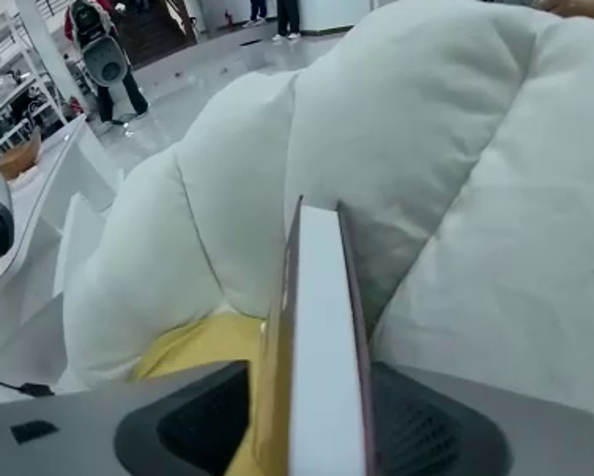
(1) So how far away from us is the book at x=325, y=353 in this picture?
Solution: 3 inches
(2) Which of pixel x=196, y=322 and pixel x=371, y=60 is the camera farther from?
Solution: Pixel x=196, y=322
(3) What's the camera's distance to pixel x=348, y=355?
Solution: 3 inches
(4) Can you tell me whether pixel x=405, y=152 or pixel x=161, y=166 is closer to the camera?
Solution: Pixel x=405, y=152
